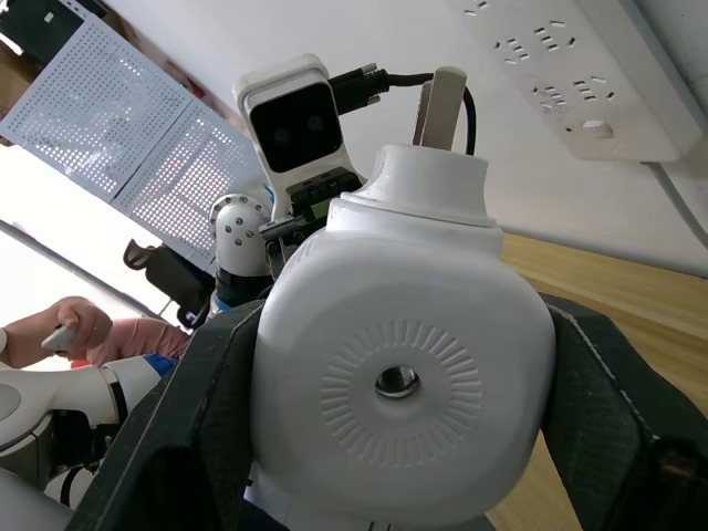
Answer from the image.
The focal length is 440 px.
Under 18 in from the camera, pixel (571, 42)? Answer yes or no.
yes
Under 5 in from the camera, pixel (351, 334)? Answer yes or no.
yes
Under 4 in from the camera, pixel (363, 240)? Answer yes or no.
yes
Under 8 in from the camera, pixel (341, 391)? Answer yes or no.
yes
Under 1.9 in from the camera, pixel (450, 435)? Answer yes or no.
no
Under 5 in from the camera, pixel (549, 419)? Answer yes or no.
yes
